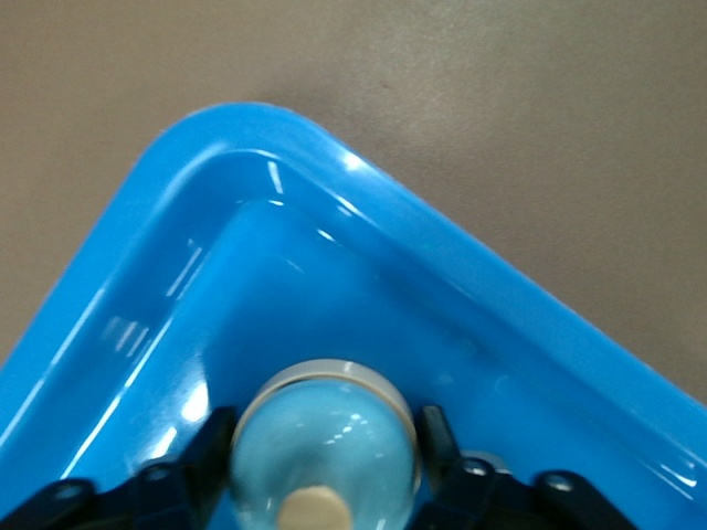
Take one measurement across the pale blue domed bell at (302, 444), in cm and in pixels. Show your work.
Real size ≈ 5.7 cm
Edge pixels: (231, 444), (418, 444)
Size in pixels = 418 - 231 = 187 px
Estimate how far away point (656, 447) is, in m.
0.13
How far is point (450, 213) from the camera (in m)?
0.15
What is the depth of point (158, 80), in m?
0.14
